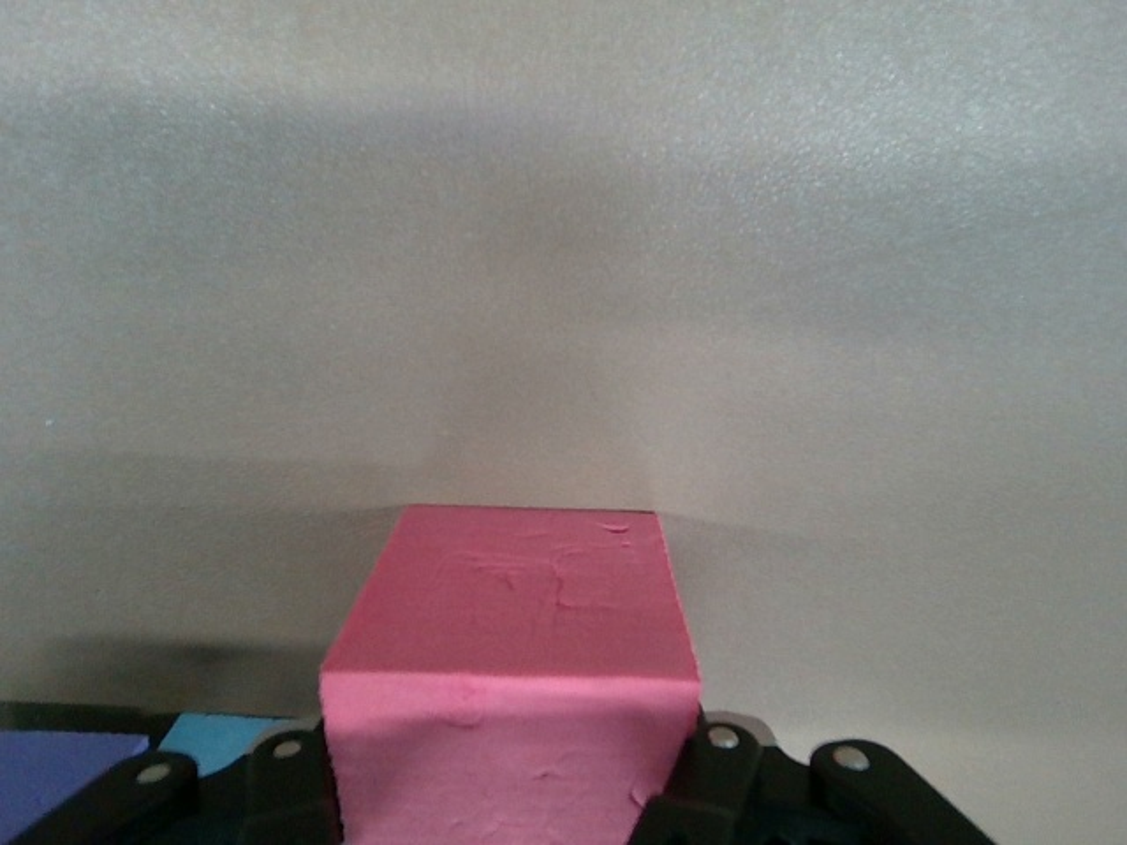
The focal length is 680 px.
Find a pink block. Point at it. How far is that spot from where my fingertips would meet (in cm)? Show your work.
Where the fingertips would meet: pixel (523, 673), depth ≈ 16.4 cm
Pink block: pixel (511, 682), depth ≈ 10.2 cm
Forward = object depth - fingertip depth = 10.2 - 16.4 = -6.2 cm
Right of the fingertips ≈ 0.2 cm
Down from the fingertips ≈ -2.1 cm
Distance = √(forward² + right² + down²) = √((-6.2)² + 0.2² + (-2.1)²) = 6.5 cm
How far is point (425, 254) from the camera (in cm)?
13.8
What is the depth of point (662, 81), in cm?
12.7
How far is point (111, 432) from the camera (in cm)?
15.0
